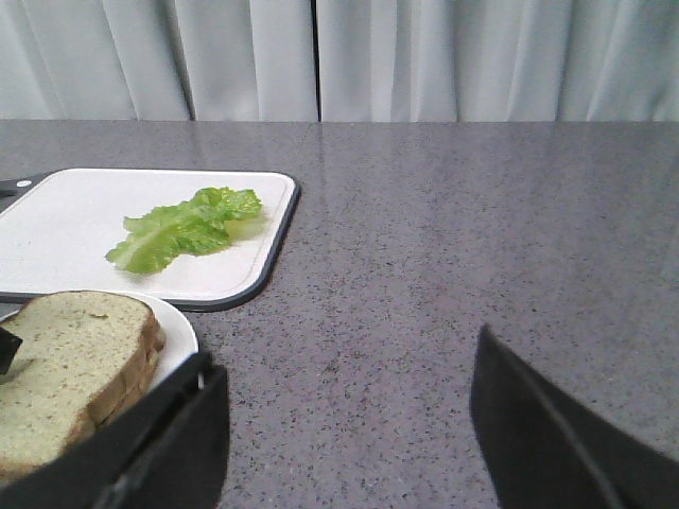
Question: Where's the lettuce relative to the claw, left or right? Tell me briefly.
Answer: Left!

Question: Tell the distance of the fingers tips to the bread. Measure in mm. Tell me briefly.
Answer: Close to 266 mm.

Question: What's the remaining forward stroke to the lettuce, in mm? Answer in a sentence.
Answer: I'd say 371 mm.

